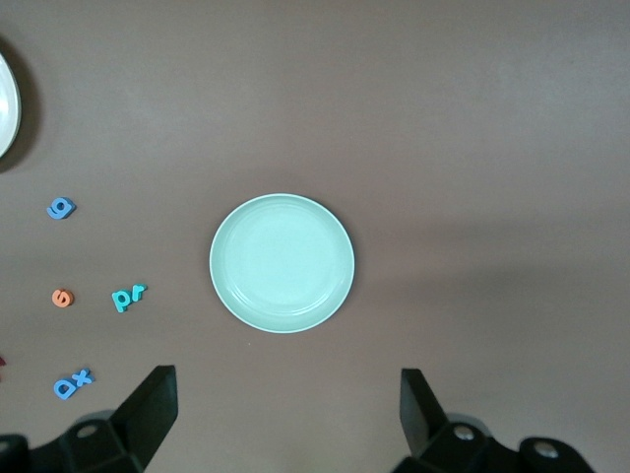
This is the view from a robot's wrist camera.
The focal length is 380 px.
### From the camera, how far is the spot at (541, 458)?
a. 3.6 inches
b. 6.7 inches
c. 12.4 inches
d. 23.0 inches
a

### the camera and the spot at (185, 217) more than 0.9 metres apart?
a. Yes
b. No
b

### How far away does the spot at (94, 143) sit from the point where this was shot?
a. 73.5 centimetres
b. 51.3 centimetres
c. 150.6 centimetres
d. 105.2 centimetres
b

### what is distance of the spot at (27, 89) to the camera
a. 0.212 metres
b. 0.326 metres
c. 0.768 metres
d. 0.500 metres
d

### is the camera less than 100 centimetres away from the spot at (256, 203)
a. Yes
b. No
a

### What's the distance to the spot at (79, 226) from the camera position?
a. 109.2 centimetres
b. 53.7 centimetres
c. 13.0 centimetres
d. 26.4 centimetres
b

